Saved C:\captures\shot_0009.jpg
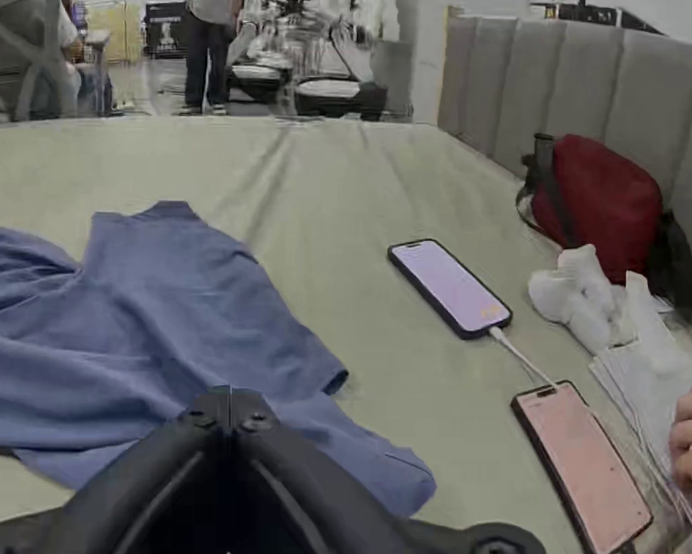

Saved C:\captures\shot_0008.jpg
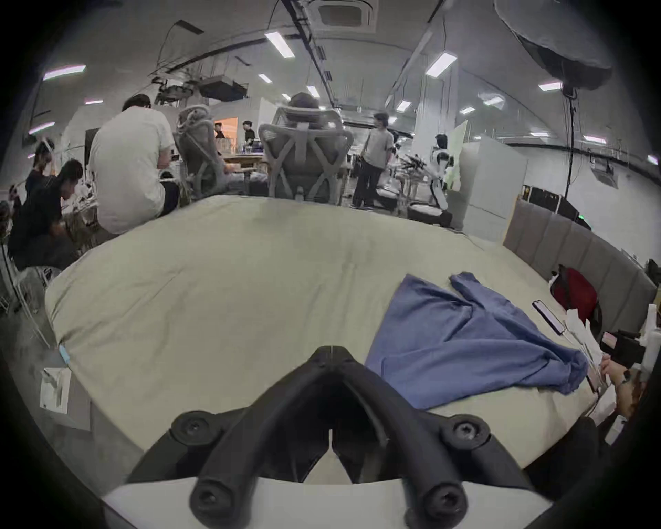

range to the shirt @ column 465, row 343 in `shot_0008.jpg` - 25cm
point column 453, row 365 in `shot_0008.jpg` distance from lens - 23cm
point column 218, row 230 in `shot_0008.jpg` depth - 58cm
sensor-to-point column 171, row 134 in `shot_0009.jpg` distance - 79cm
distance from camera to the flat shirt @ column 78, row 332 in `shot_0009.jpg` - 28cm
